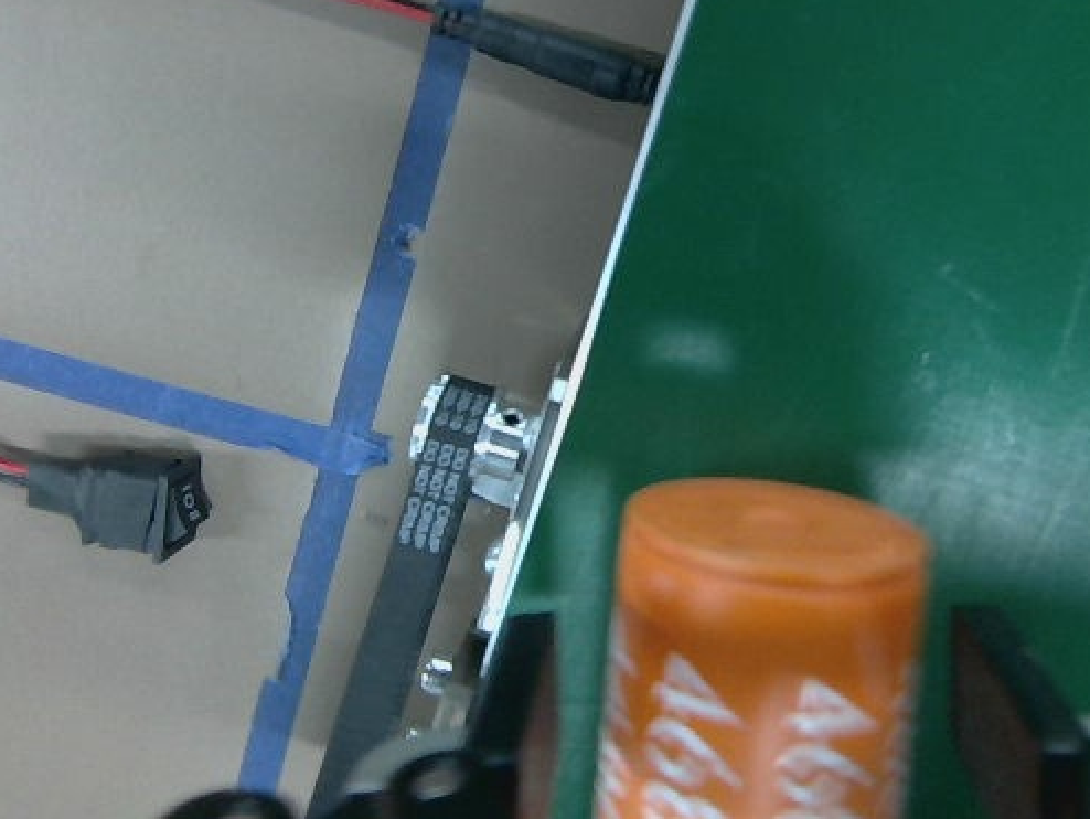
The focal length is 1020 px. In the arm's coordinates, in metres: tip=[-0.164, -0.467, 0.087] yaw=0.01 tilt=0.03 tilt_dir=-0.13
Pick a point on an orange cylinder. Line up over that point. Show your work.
Orange cylinder: at (768, 599)
Going straight down, the gripper lands at: (749, 662)
Error right in the image ≈ 0.000 m
Error up in the image ≈ 0.019 m
Image right, in the arm's axes = (cos(yaw), sin(yaw)) = (cos(0.01), sin(0.01)) = (1.000, 0.010)
Image up, in the arm's axes = (-sin(yaw), cos(yaw)) = (-0.010, 1.000)
Move = error right × image right + error up × image up = 0.000 × (1.000, 0.010) + 0.019 × (-0.010, 1.000) = (0.000, 0.019) m
Target = tip + move = (-0.164, -0.467) + (0.000, 0.019) = (-0.164, -0.448) m
Length of the move = √(0.000² + 0.019²) = 0.019 m
Lined up before the move (within 0.02 m)? 0.019 < 0.02, so yes
